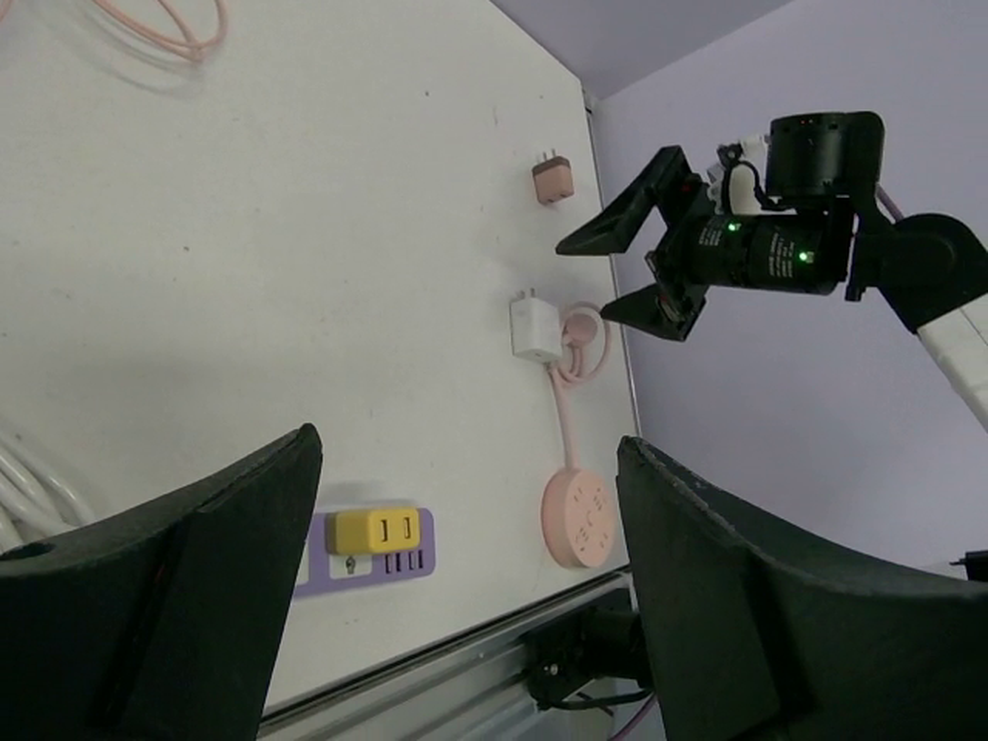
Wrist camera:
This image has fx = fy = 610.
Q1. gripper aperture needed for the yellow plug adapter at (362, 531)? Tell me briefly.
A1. Approximately 0.025 m.

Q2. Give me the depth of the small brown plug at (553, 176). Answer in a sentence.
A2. That's 0.718 m.

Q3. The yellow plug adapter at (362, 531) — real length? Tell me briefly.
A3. Roughly 0.053 m.

